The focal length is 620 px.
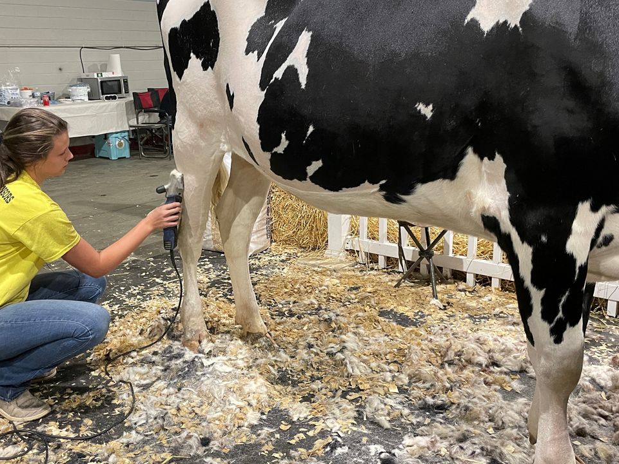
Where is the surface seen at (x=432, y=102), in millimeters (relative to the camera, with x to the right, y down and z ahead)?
(352, -373, 1795)

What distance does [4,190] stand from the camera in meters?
2.24

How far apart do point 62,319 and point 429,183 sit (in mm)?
1487

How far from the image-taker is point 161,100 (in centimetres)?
1089

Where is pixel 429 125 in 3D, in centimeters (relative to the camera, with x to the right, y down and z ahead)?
(35, -31, 182)

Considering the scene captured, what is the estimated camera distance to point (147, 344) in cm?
313

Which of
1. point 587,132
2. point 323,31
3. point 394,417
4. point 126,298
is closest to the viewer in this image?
point 587,132

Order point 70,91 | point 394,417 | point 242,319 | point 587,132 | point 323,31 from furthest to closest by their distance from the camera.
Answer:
point 70,91, point 242,319, point 394,417, point 323,31, point 587,132

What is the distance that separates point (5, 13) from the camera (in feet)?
31.0

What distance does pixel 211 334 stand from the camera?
10.6ft

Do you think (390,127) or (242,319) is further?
(242,319)

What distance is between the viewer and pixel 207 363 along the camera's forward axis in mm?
2909

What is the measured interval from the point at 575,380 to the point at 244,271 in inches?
68.6

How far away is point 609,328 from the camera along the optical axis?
3.28m

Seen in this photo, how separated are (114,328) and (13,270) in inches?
40.9

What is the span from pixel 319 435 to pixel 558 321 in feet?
3.29

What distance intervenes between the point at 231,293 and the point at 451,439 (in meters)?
1.94

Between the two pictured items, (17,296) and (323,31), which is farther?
(17,296)

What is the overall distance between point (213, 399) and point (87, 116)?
26.3 feet

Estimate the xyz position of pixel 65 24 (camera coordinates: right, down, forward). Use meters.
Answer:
(-4.18, -3.55, 10.38)

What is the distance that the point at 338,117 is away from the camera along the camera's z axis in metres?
1.99

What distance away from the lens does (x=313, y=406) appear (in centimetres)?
252

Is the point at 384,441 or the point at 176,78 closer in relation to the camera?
the point at 384,441
